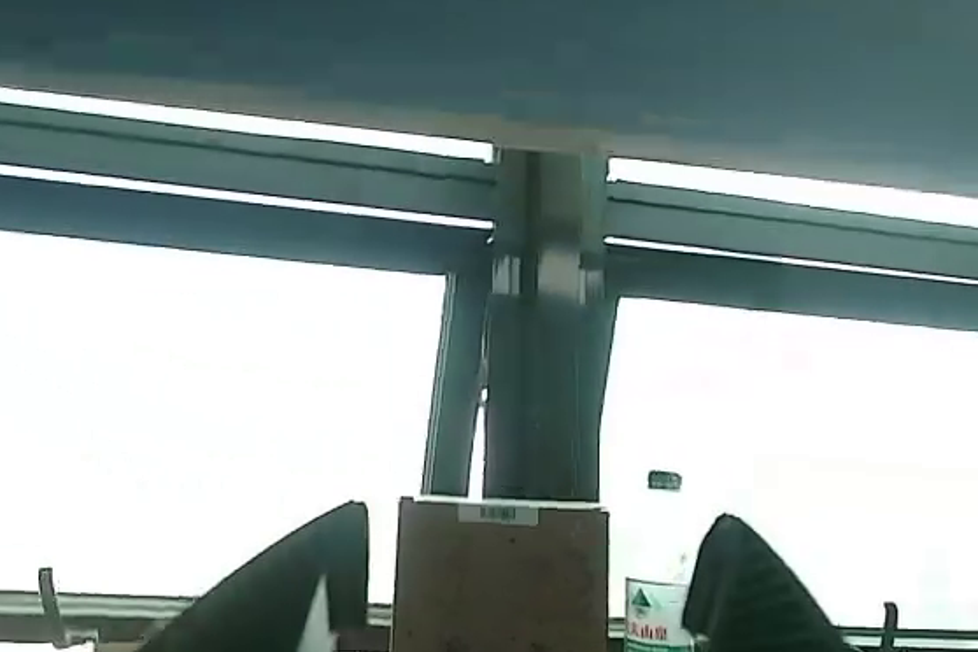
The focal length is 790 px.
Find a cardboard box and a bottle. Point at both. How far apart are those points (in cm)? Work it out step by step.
Cardboard box: pixel (496, 614), depth ≈ 63.2 cm
Bottle: pixel (654, 607), depth ≈ 67.4 cm
Offset across the image ≈ 13.7 cm
Depth offset = 67.4 − 63.2 = 4.2 cm
Total distance = √(offset across the image² + depth offset²) = √(13.7² + 4.2²) = 14.3 cm
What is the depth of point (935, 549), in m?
0.909
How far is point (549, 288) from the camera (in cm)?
74.8
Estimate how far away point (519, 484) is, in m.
0.742
